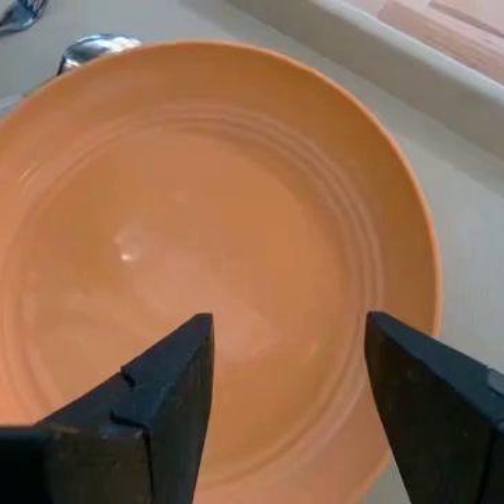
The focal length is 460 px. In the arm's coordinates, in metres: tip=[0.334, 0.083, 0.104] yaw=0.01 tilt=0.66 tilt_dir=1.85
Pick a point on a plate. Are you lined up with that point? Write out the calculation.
Plate: pixel (174, 240)
Spot straight below the gripper: (323, 356)
Gap right in the image: about -0.075 m
Gap up in the image: about 0.061 m
Image right, in the arm's axes = (cos(yaw), sin(yaw)) = (cos(0.01), sin(0.01)) = (1.000, 0.010)
Image up, in the arm's axes = (-sin(yaw), cos(yaw)) = (-0.010, 1.000)
Move = gap right * image right + gap up * image up = -0.075 * (1.000, 0.010) + 0.061 * (-0.010, 1.000) = (-0.076, 0.060) m
Goal = tip + move = (0.334, 0.083) + (-0.076, 0.060) = (0.258, 0.143) m
Length of the move = sqrt((-0.076)^2 + 0.060^2) = 0.097 m
Lined up (within 0.02 m)? 0.097 >= 0.02, so no
